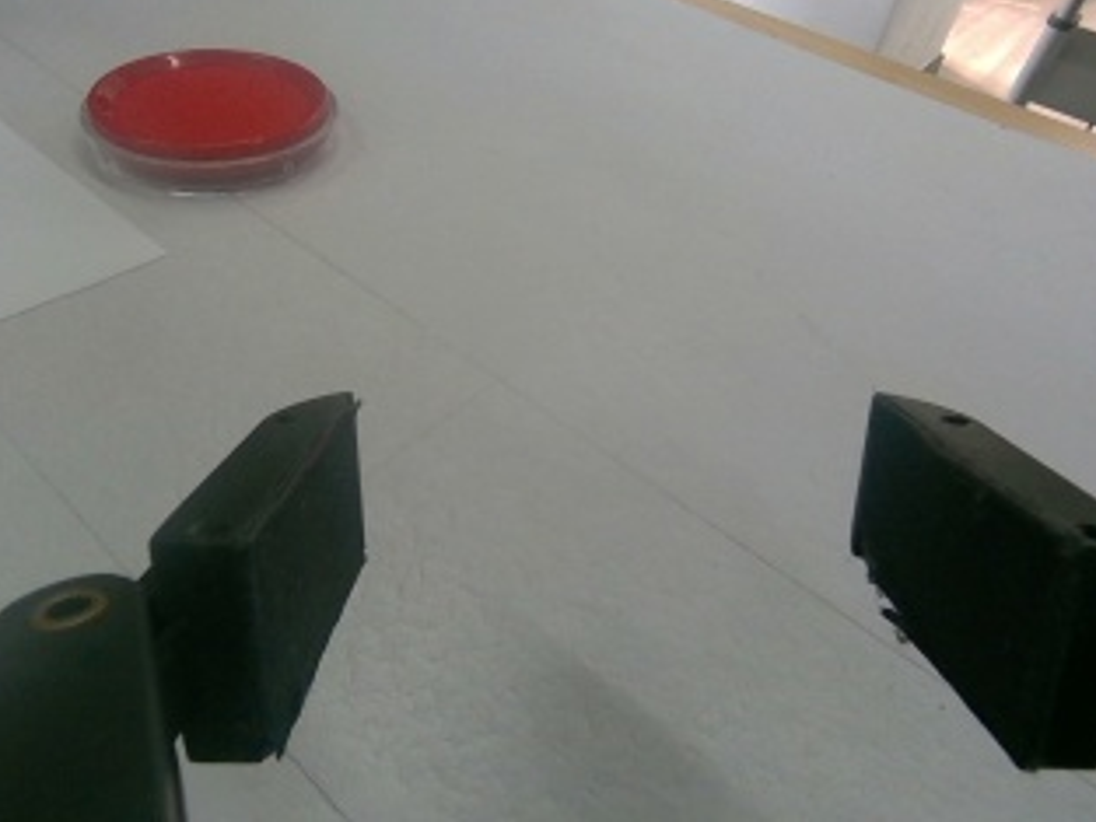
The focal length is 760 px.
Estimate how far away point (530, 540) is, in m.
0.16
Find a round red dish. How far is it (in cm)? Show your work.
Position in the image: (204, 117)
Edges: (85, 117), (330, 117)
Apparent span = 330 − 85 = 245 px
Real span ≈ 7.4 cm
Distance from the camera = focal length × real span / apparent span = 760 × 7.4 / 245 = 23.0 cm
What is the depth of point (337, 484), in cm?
8.8
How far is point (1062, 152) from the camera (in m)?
0.33
